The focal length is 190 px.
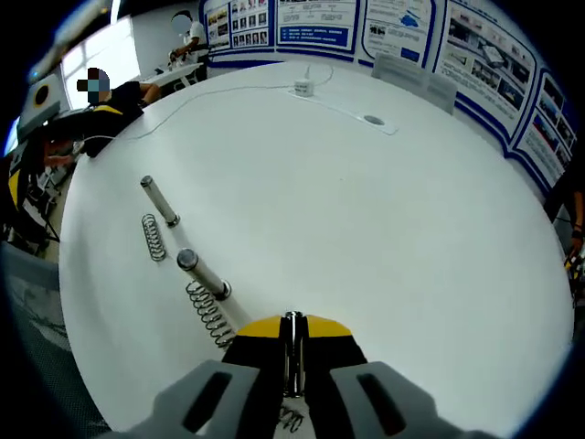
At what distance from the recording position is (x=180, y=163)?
0.711ft

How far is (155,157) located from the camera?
23.0 cm

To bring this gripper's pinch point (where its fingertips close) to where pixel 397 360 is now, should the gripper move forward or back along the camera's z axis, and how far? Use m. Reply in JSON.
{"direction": "back", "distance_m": 0.025}

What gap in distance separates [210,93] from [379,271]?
56.7 centimetres

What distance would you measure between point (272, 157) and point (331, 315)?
18.0 centimetres

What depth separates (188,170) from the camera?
207 mm

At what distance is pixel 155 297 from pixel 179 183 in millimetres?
134

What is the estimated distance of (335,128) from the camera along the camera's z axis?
0.885 feet

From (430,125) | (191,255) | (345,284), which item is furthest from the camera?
(430,125)

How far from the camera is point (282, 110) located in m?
0.307

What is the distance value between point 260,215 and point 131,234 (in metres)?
0.149

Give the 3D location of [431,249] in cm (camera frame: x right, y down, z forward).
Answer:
(13.3, 2.3, 15.4)

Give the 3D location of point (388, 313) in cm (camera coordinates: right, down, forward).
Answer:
(6.9, 6.5, 12.2)

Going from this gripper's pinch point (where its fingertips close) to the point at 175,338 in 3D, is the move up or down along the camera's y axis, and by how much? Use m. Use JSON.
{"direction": "down", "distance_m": 0.022}

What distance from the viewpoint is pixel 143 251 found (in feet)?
0.470

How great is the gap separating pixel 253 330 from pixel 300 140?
0.234 m

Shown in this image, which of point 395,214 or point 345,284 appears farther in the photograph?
point 395,214

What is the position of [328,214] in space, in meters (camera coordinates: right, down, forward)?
(0.029, -0.010, 0.173)

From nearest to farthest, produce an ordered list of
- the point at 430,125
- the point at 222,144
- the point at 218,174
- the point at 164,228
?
the point at 164,228, the point at 218,174, the point at 222,144, the point at 430,125

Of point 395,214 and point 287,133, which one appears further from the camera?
point 287,133

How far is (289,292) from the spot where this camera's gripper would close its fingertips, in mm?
18

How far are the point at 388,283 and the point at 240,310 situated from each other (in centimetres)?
11.3

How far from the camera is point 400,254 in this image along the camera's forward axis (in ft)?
0.494

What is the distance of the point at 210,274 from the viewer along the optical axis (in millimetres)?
103

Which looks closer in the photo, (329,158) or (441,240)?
(441,240)

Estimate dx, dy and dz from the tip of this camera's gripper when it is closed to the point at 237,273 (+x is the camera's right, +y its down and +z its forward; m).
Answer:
(-0.049, -0.025, 0.013)

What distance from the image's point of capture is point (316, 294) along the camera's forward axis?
0.131m
